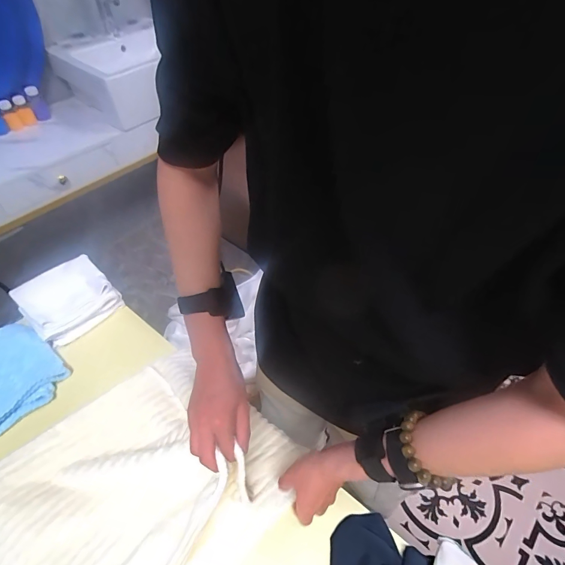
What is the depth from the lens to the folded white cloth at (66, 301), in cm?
77.3
